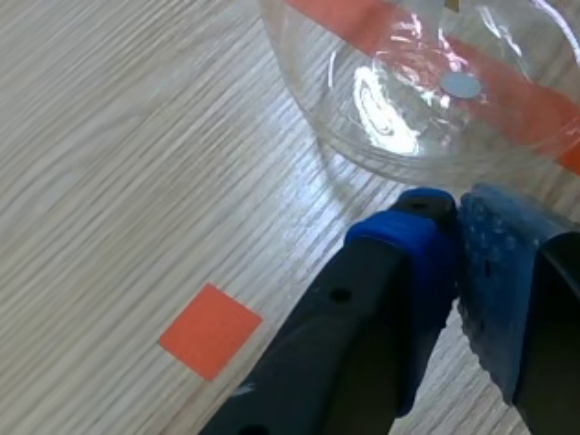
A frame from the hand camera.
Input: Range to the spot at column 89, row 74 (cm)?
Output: Around 24.7 cm
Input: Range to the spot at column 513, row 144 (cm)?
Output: Around 19.0 cm
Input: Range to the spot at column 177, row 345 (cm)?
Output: Around 19.1 cm
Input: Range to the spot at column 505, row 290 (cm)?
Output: Around 10.6 cm
